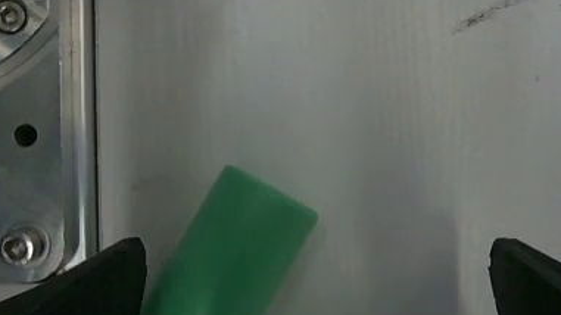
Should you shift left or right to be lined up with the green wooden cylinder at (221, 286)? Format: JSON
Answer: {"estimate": "left"}
